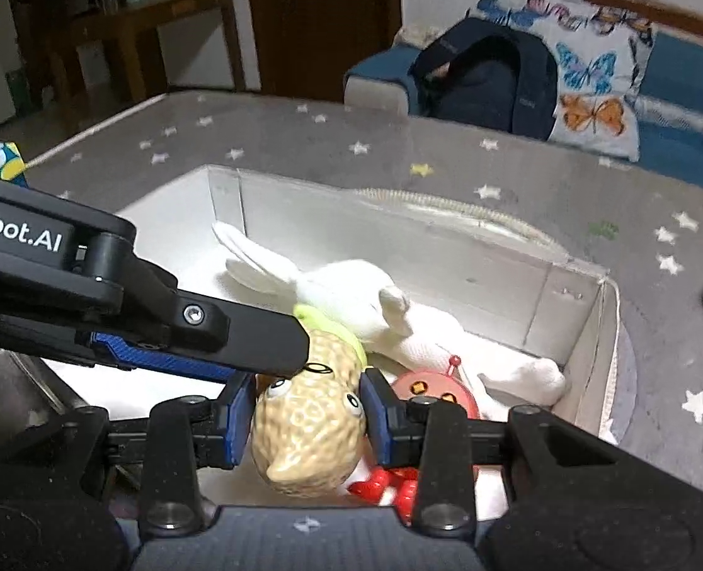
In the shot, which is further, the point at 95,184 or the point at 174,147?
the point at 174,147

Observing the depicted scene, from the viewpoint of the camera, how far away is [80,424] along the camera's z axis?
0.248 ft

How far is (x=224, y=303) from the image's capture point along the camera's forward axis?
127mm

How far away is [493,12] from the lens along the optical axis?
1.396 m

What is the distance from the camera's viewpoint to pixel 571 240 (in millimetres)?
356

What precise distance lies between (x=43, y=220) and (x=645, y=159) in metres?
1.528

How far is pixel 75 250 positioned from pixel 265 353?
0.061m

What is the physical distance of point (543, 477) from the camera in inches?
2.54

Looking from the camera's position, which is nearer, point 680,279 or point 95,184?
point 680,279

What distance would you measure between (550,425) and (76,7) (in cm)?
456.2

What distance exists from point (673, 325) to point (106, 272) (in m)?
0.340

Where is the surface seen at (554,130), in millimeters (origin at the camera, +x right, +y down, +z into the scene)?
(627, -463, 1275)

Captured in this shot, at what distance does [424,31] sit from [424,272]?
146.6cm

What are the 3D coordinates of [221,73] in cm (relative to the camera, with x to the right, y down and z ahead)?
(-75.9, -126.9, 251.5)

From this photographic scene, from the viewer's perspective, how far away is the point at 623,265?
32.7 cm

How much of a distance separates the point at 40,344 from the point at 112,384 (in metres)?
0.124

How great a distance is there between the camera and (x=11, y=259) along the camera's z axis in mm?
72

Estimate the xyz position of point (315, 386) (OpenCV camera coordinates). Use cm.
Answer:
(-1.0, 2.8, 12.8)

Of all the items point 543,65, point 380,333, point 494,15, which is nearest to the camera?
point 380,333

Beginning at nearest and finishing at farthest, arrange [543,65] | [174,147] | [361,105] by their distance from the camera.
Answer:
[174,147]
[543,65]
[361,105]

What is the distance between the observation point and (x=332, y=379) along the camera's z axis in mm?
133

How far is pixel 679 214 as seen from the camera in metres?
0.383

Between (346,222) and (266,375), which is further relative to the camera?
(346,222)
